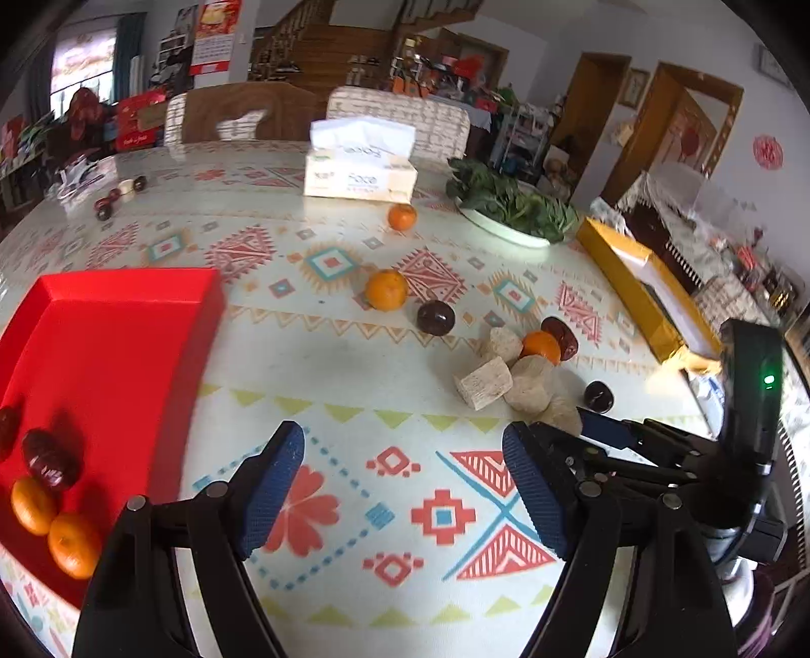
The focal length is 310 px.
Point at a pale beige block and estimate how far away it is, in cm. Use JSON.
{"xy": [485, 384], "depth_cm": 18.2}
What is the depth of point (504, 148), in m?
3.184
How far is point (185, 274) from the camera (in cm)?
18.1
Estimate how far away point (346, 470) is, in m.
0.158
